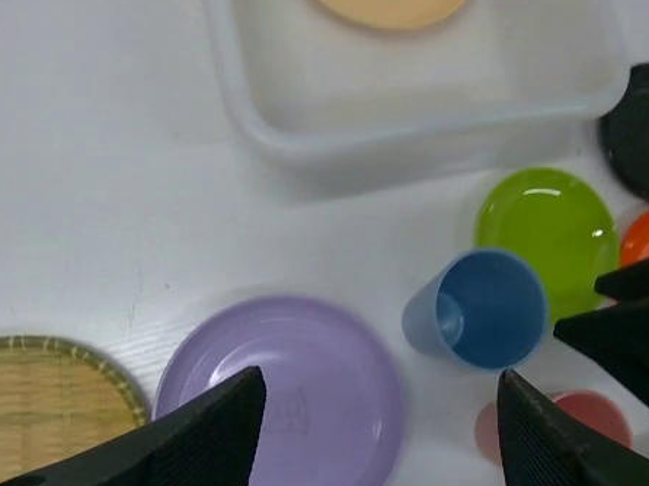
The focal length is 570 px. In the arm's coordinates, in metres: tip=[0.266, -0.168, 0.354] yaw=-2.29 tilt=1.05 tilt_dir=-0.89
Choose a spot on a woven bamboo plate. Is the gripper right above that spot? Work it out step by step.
Woven bamboo plate: pixel (24, 402)
Where the gripper would land: (277, 386)
Offset right in the picture ~ -0.184 m
Offset up in the picture ~ -0.014 m
Picture right, in the arm's axes = (cos(yaw), sin(yaw)) = (cos(-2.29), sin(-2.29)) = (-0.659, -0.752)
Picture up, in the arm's axes = (-sin(yaw), cos(yaw)) = (0.752, -0.659)
Move = offset right * picture right + offset up * picture up = -0.184 * (-0.659, -0.752) + (-0.014) * (0.752, -0.659) = (0.111, 0.148) m
Target = tip + move = (0.266, -0.168) + (0.111, 0.148) = (0.377, -0.020) m
Distance to move = sqrt(0.111**2 + 0.148**2) = 0.185 m
Lined up (within 0.02 m)? 0.185 >= 0.02, so no
